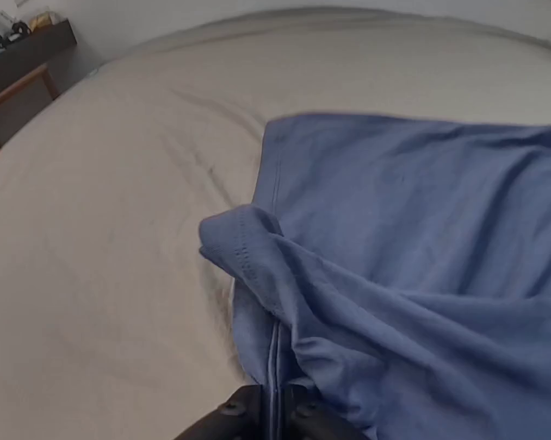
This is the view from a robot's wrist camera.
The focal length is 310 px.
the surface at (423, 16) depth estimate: 88 centimeters.
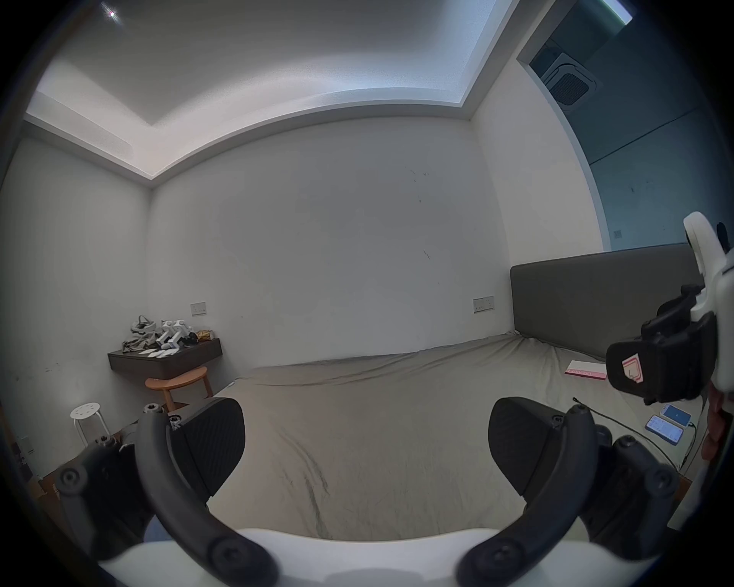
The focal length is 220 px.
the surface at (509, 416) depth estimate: 7 centimeters.
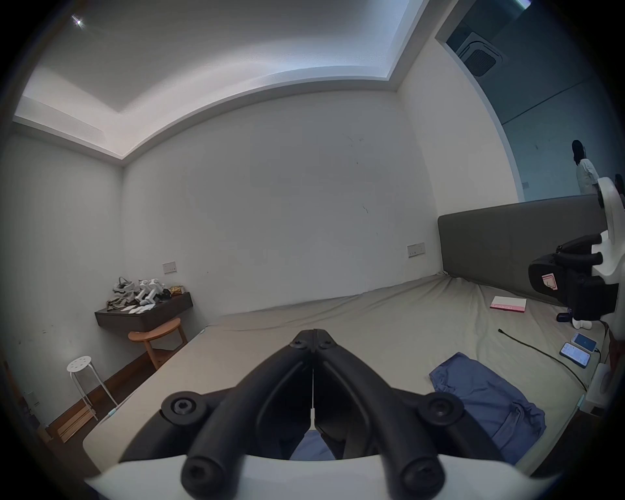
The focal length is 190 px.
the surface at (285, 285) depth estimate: 140 centimeters.
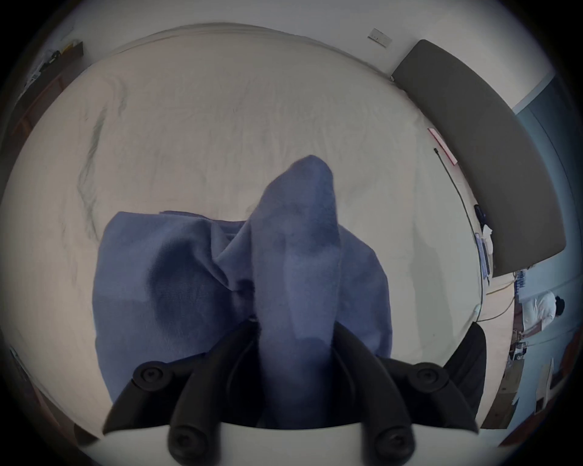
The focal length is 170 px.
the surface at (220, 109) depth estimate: 17 centimeters.
